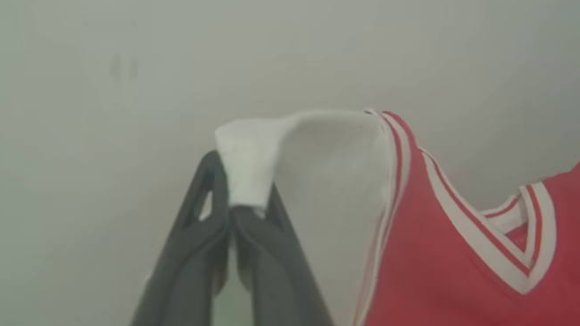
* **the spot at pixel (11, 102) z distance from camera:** 25 centimetres
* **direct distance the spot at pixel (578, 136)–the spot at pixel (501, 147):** 9 centimetres
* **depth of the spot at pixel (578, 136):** 42 centimetres
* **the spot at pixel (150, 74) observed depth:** 27 centimetres
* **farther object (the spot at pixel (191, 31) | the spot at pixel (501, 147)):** the spot at pixel (501, 147)
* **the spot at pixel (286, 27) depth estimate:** 29 centimetres
